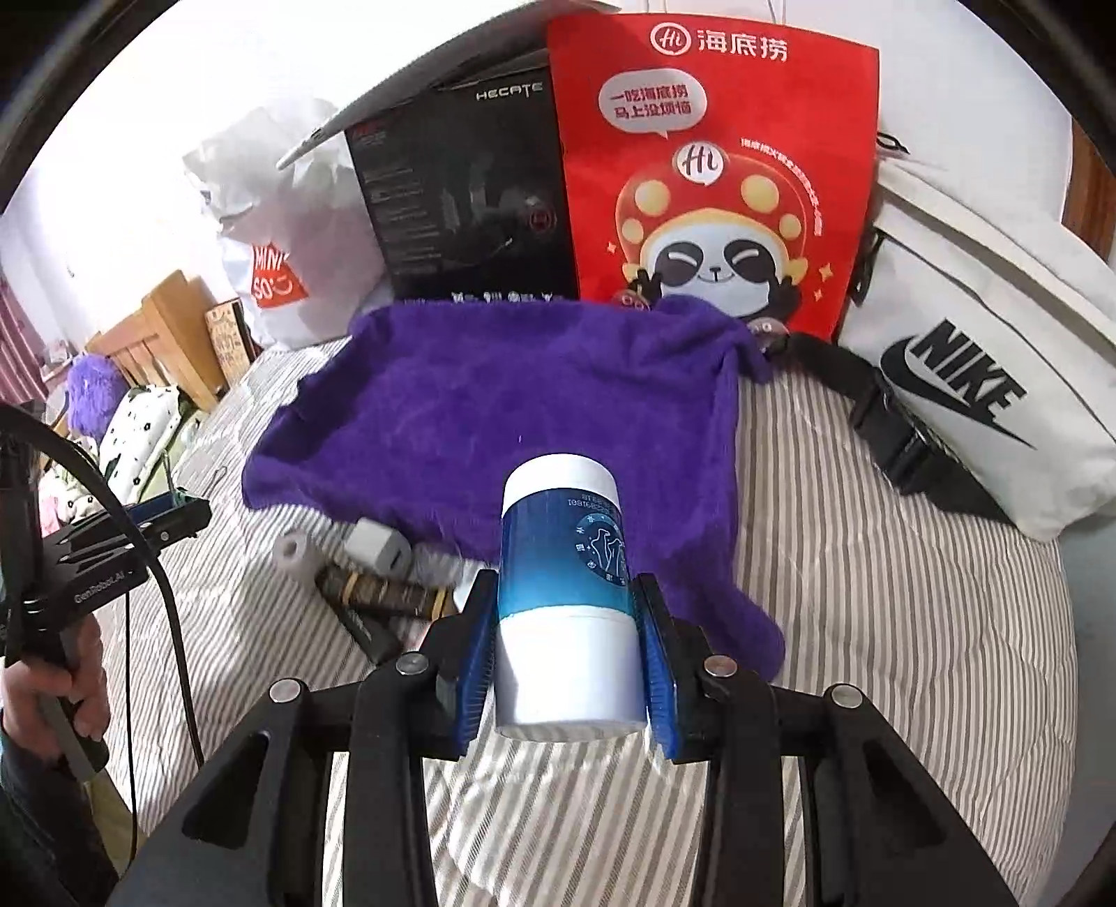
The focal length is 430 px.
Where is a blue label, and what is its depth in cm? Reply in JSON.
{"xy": [563, 536], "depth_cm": 9.8}
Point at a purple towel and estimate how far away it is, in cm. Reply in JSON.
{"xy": [409, 432], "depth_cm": 31.1}
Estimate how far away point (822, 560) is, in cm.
21.4
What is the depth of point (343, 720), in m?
0.062
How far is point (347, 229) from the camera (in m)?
0.345
